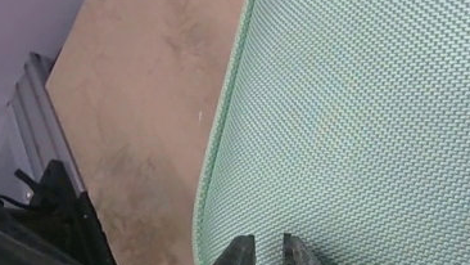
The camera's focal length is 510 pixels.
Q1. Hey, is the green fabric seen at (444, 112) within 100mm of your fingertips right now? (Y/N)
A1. Y

